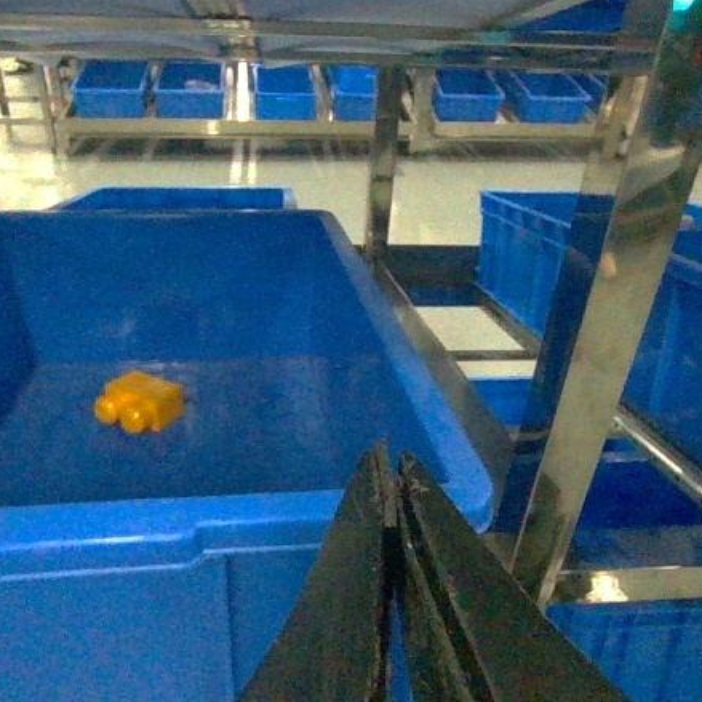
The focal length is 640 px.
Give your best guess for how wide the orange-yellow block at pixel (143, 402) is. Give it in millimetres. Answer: About 73 millimetres, judging by the image.
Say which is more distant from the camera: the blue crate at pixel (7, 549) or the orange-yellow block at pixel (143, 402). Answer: The orange-yellow block, it's more distant.
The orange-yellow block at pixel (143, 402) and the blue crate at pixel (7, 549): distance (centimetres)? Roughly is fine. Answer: 37 centimetres or so.
